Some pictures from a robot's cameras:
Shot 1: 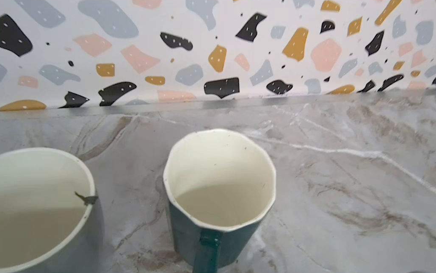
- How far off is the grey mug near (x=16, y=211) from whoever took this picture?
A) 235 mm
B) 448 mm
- A
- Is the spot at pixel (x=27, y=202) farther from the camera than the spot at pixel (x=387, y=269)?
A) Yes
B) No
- B
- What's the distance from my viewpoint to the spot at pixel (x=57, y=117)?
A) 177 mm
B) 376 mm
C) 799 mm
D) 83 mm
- B
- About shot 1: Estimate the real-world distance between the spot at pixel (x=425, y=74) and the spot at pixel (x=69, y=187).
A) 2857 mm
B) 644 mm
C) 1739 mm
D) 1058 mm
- B
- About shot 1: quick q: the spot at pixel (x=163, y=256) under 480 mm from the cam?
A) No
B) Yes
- B
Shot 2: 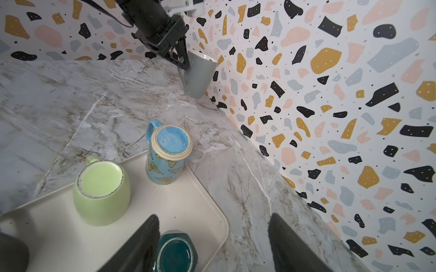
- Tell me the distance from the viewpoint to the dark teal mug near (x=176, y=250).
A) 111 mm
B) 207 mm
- B
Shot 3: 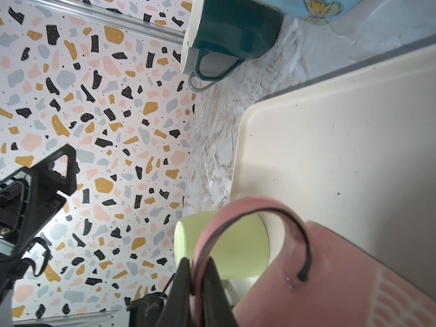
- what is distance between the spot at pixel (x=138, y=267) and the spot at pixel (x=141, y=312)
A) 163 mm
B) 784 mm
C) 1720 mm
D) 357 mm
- D
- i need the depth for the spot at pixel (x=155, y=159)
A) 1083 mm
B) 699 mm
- B
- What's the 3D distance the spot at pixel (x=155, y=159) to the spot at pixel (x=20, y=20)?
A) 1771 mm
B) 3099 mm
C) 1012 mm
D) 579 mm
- D
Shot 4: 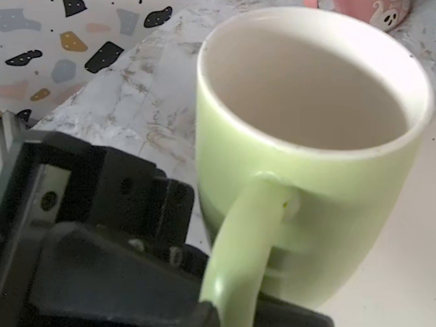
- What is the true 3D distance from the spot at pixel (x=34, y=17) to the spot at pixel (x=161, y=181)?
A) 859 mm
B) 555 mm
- B
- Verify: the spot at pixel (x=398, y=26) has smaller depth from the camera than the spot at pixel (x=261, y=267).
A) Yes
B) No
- B
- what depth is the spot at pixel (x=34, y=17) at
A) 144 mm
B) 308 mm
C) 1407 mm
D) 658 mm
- D
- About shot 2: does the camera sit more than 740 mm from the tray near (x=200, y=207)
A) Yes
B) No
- B
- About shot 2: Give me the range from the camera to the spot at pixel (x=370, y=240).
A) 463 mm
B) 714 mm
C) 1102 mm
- A
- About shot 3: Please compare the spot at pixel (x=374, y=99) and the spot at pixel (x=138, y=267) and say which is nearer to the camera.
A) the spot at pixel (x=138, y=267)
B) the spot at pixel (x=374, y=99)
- B
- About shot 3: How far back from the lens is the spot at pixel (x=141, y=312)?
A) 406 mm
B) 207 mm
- A
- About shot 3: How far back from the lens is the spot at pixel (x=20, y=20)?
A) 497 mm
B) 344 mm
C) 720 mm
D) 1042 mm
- A
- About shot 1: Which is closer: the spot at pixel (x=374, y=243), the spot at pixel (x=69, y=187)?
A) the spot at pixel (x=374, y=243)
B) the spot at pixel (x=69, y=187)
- B
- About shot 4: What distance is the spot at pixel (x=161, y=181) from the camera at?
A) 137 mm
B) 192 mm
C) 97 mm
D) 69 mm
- B
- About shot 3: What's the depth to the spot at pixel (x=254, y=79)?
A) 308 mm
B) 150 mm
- A
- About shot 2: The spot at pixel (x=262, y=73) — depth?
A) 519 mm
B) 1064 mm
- A
